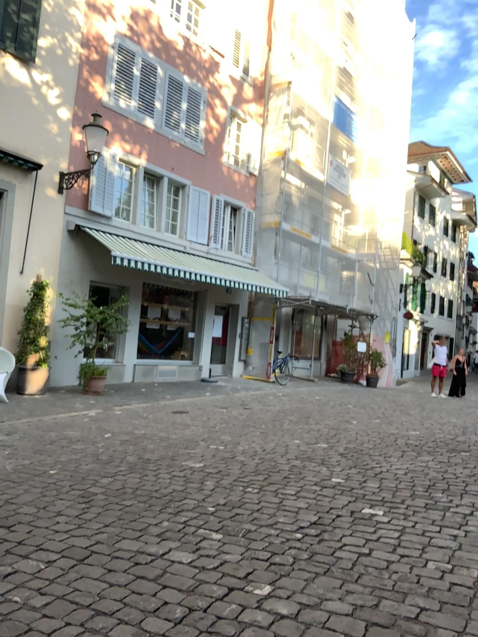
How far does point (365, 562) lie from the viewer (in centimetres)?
288

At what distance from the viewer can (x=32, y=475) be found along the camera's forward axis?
4.38 m

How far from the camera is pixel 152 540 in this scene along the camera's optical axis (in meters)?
3.18

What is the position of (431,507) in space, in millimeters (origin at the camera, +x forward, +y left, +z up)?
(3846, -1394, -1420)

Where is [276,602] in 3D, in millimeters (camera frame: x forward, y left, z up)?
(2420, -175, -1324)

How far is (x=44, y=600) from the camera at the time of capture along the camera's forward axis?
2477 millimetres

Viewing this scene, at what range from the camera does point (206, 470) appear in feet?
15.3

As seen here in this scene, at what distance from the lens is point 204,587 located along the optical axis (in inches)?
102

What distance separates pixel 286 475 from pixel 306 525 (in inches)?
44.4

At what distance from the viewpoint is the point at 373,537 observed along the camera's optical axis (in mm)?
3248

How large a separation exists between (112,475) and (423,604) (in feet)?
9.17

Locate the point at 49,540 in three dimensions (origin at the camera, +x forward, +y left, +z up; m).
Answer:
(3.18, 1.12, -1.37)

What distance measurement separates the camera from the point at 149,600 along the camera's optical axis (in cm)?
246

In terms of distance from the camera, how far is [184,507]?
3.75 m
